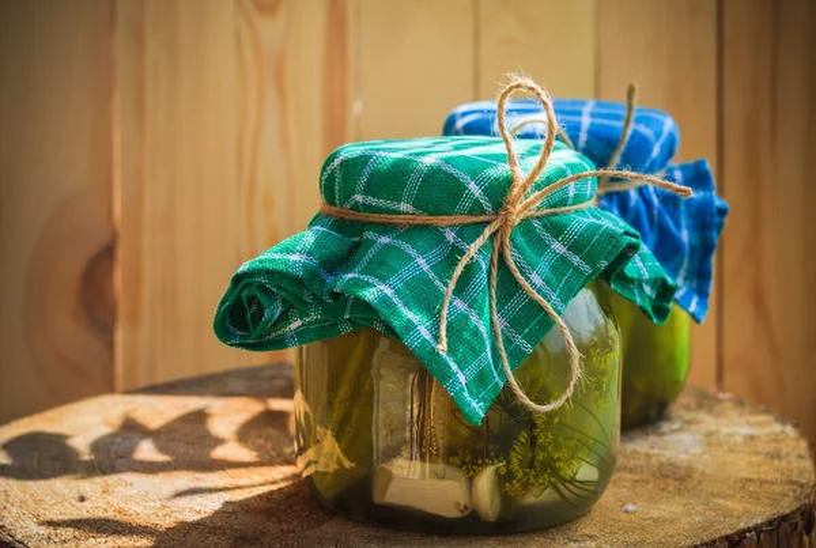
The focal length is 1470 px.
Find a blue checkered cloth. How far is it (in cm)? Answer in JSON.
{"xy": [637, 206], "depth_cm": 62.1}
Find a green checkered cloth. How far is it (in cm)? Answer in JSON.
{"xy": [427, 260], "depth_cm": 48.2}
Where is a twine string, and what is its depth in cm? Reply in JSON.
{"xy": [505, 230], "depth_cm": 48.8}
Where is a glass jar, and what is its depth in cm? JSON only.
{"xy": [448, 457], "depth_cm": 48.6}
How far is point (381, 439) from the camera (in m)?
0.493
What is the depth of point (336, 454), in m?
0.506
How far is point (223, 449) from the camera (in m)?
0.620
